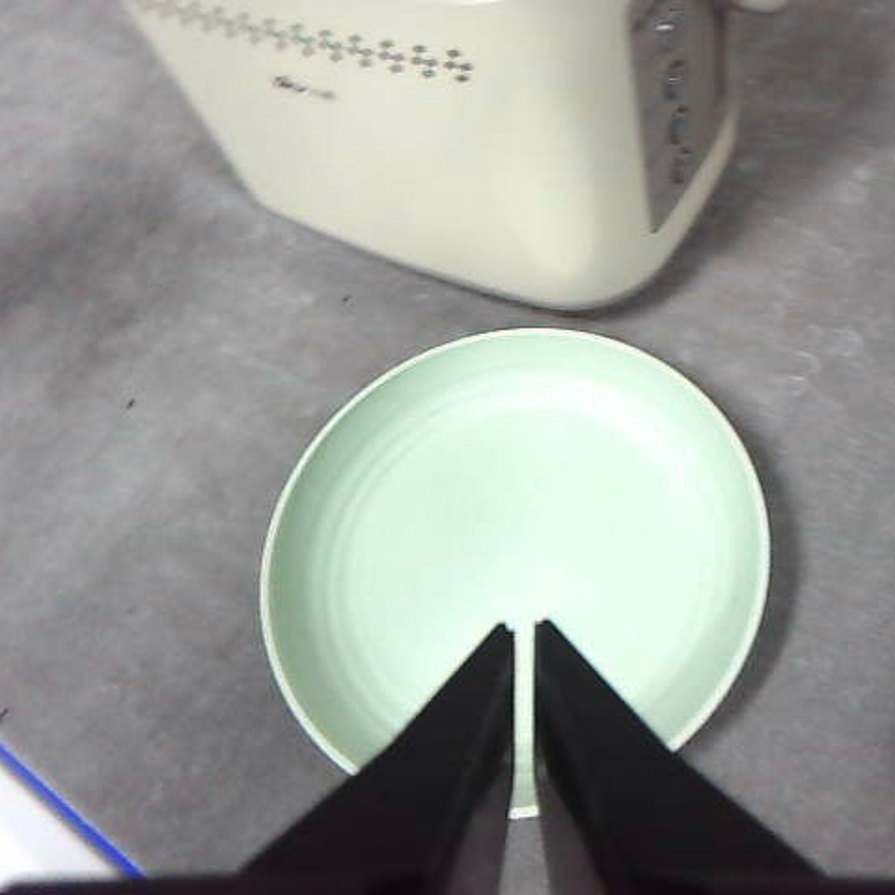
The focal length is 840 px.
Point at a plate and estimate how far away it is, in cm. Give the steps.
Pixel: (524, 476)
Edge pixels: (279, 499), (754, 630)
Size in the image = sqrt((754 - 279)^2 + (630 - 499)^2) = 493 px
True size ≈ 19.6 cm
Distance = focal length * true size / size in the image = 840 * 19.6 / 493 = 33.4 cm
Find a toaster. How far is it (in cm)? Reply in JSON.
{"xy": [528, 150], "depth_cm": 30.6}
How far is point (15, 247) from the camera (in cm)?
51.8
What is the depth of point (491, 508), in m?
0.363
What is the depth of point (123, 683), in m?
0.360
